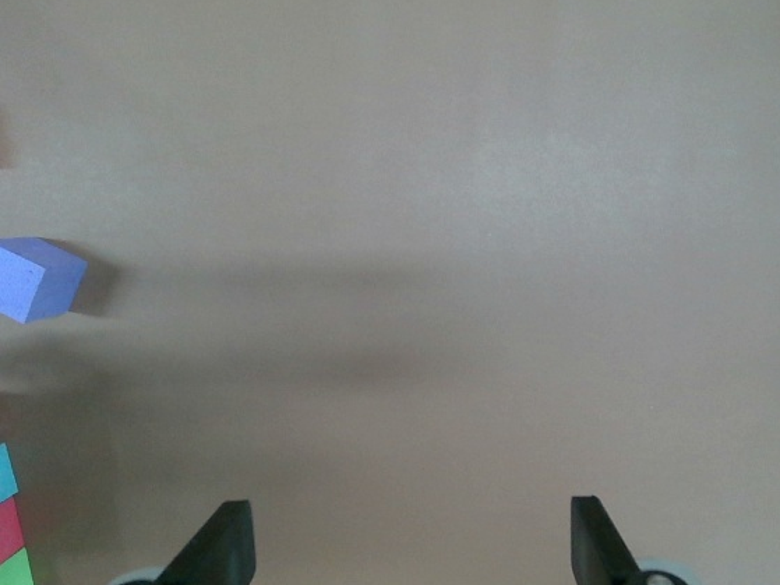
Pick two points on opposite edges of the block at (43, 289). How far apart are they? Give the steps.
Real span ~ 8.0 cm
Edges: (43, 240), (43, 319)
Span in the image = 319 - 240 = 79 px
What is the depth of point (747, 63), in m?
0.529
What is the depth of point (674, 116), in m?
0.538
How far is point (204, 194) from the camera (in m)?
0.549
